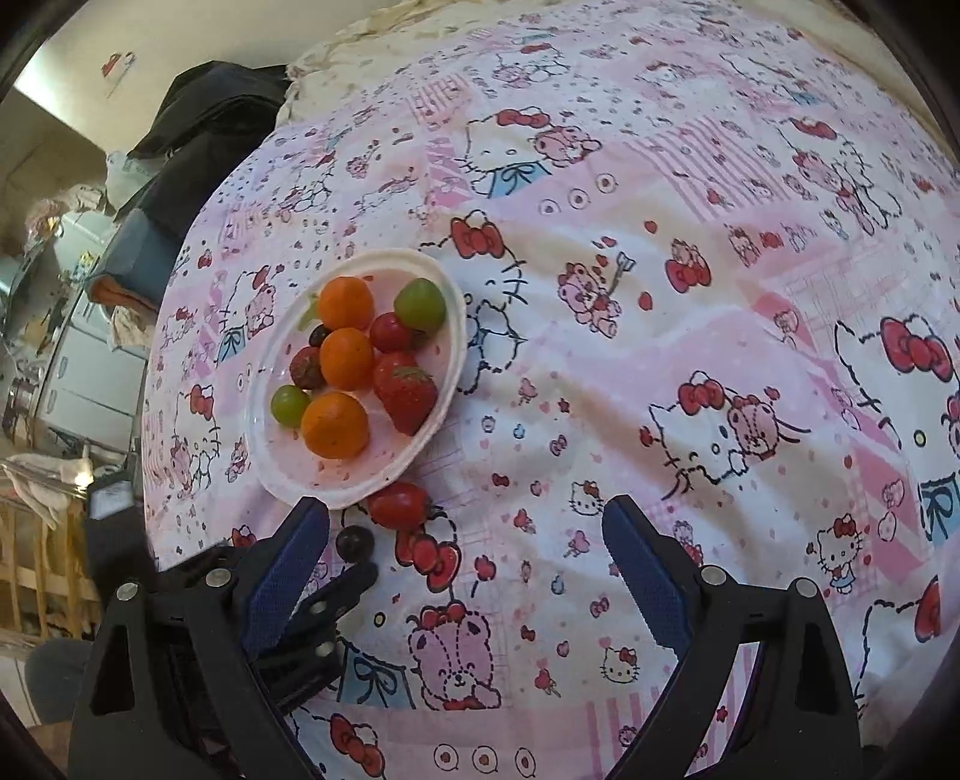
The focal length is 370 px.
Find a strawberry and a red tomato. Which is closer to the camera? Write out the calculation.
Strawberry: at (408, 393), depth ≈ 19.6 cm
Red tomato: at (388, 334), depth ≈ 23.4 cm
Depths: 19.6 < 23.4
Closer: strawberry
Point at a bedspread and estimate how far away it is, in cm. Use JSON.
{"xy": [695, 234], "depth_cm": 16.7}
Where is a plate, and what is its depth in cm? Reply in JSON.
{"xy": [288, 470], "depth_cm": 24.1}
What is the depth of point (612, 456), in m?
0.160
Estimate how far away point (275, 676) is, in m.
0.107
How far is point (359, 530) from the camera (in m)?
0.214
